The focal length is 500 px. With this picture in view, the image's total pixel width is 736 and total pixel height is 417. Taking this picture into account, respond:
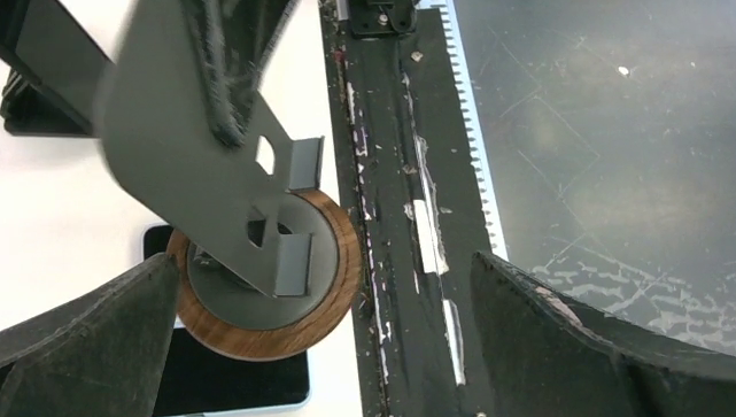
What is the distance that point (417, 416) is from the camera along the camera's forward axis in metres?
0.417

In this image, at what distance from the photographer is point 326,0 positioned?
541 millimetres

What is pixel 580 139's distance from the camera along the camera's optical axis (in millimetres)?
513

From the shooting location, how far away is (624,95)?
0.535m

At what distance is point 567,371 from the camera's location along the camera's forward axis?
9.1 cm

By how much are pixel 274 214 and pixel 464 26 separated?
43.6cm

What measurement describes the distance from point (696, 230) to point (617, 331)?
486 mm

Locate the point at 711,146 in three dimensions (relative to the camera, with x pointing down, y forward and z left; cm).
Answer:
(-6.3, 52.7, -34.6)

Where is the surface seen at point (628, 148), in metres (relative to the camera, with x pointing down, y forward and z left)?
(-0.060, 0.516, -0.260)

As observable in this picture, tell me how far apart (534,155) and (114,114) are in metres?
0.453

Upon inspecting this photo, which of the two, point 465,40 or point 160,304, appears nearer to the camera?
point 160,304

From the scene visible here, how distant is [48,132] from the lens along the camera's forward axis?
45.2 centimetres

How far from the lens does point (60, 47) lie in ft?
1.240

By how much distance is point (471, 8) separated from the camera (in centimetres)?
55.1

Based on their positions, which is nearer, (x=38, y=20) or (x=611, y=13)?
(x=38, y=20)

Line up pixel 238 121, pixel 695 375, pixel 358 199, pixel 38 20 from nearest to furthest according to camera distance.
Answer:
pixel 695 375
pixel 238 121
pixel 38 20
pixel 358 199

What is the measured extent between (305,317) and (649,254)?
0.393 m

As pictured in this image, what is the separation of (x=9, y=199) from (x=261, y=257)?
15.69 inches

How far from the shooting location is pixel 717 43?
1.871 ft

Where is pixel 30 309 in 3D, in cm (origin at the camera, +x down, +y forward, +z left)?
(8.8, 40.7, 29.3)

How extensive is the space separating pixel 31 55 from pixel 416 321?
37.3 cm

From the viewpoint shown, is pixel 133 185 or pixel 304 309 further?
pixel 304 309

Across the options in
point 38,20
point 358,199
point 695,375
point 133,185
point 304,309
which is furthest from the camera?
point 358,199
